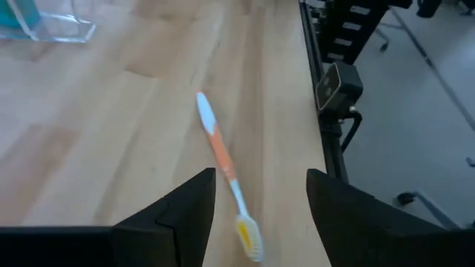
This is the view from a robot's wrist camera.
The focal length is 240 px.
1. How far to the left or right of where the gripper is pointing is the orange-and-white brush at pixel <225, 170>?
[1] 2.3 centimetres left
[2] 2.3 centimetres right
[1]
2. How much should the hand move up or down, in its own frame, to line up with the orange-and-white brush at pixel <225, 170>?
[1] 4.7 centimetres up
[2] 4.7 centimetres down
[2]
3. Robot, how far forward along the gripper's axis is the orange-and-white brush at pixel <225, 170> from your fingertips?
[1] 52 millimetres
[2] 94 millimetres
[2]
